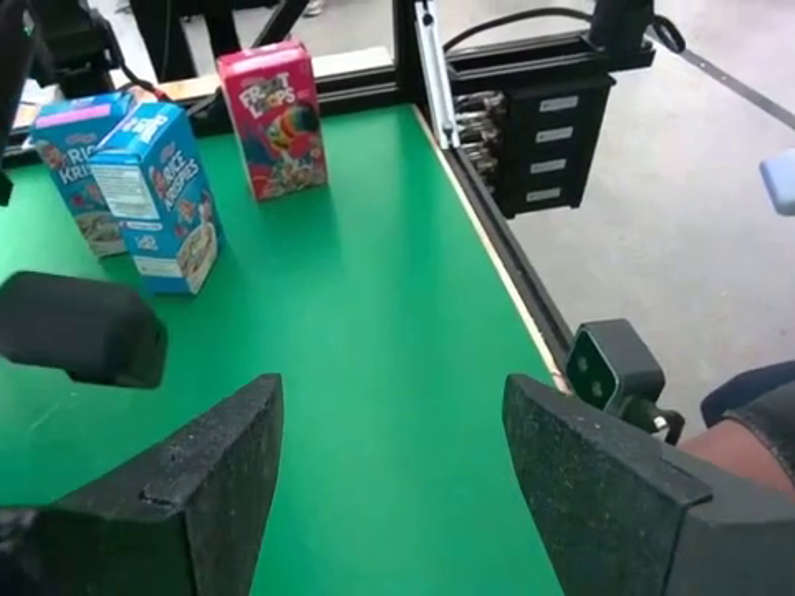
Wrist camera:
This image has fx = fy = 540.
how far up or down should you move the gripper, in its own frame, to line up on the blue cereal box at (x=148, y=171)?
18 millimetres up.
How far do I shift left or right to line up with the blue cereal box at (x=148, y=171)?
138 millimetres left.
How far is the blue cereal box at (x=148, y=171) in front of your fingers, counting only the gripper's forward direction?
255 millimetres.
